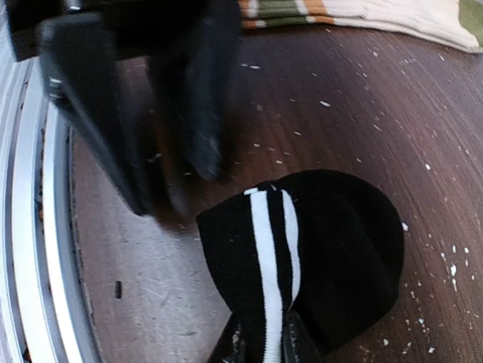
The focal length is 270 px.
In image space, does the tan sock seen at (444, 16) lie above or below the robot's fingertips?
In the 2D image, the tan sock seen at (444, 16) is above the robot's fingertips.

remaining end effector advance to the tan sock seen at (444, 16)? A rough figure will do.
18 centimeters along the approach axis.

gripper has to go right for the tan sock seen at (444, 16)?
yes

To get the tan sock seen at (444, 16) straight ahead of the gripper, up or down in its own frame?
Move the gripper up.

